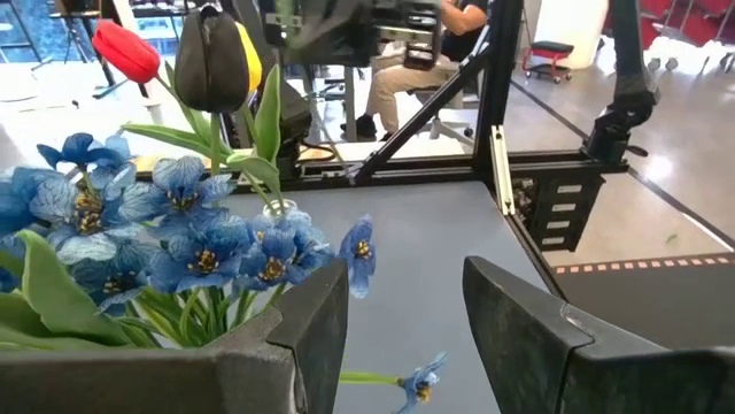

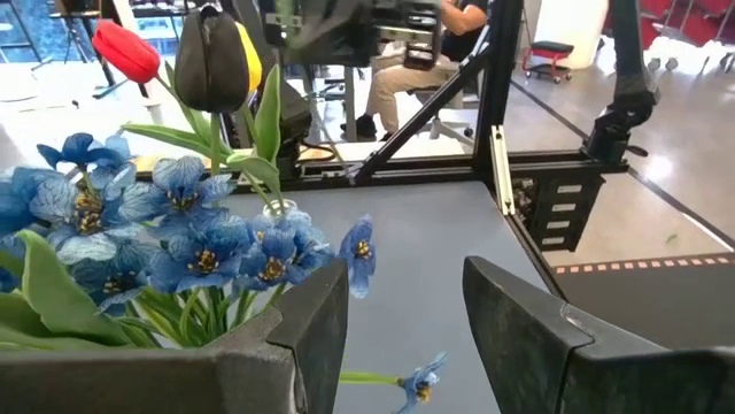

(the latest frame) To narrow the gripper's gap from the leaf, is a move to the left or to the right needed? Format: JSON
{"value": "left"}
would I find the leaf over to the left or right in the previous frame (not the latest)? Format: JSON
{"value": "left"}
